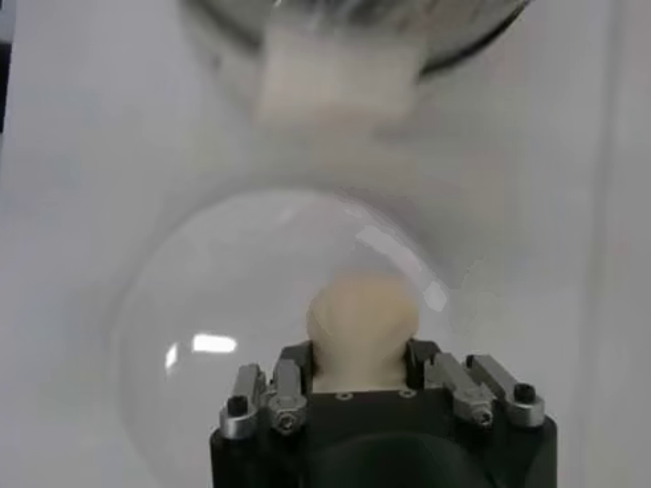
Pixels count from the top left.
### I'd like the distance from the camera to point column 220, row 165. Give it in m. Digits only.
0.417

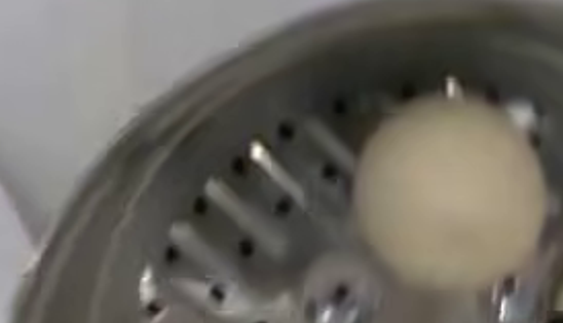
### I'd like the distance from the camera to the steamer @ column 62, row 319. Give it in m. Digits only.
0.249

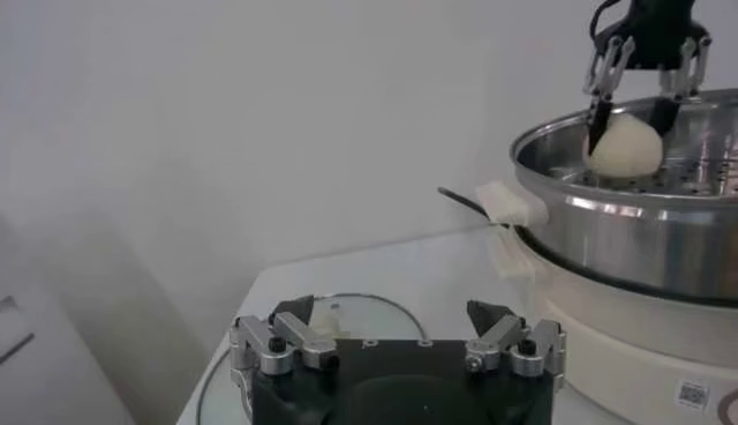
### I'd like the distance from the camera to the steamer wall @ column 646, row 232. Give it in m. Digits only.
0.237

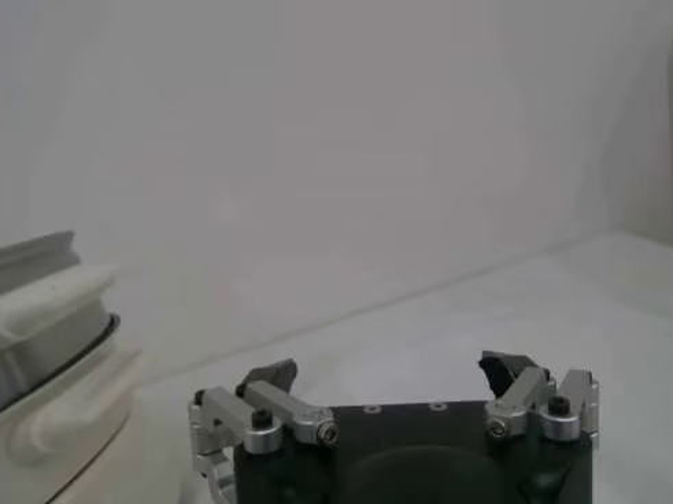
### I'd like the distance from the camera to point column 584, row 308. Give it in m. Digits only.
0.413

